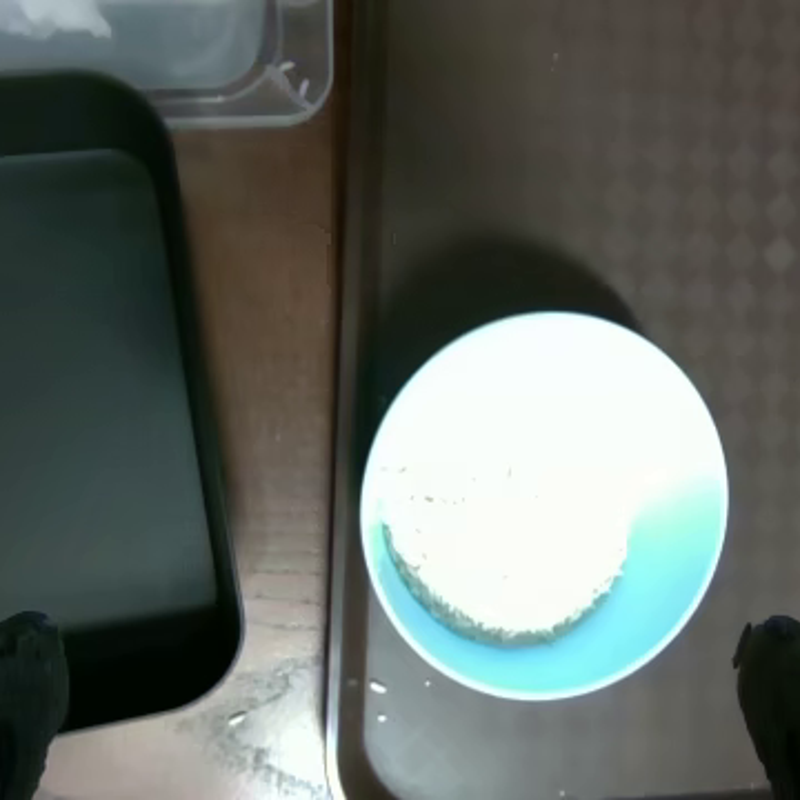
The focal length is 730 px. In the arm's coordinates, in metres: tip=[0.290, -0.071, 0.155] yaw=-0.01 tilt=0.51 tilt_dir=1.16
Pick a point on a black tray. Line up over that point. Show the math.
Black tray: pixel (634, 163)
Going straight down, the gripper lands at: (300, 496)
Gap right in the image ~ 0.126 m
Gap up in the image ~ 0.127 m
Image right, in the arm's axes = (cos(yaw), sin(yaw)) = (cos(-0.01), sin(-0.01)) = (1.000, -0.010)
Image up, in the arm's axes = (-sin(yaw), cos(yaw)) = (0.010, 1.000)
Move = gap right * image right + gap up * image up = 0.126 * (1.000, -0.010) + 0.127 * (0.010, 1.000) = (0.127, 0.126) m
Target = tip + move = (0.290, -0.071) + (0.127, 0.126) = (0.417, 0.055) m
Length of the move = sqrt(0.127**2 + 0.126**2) = 0.179 m
Lined up before moving (within 0.02 m)? 0.179 >= 0.02, so no
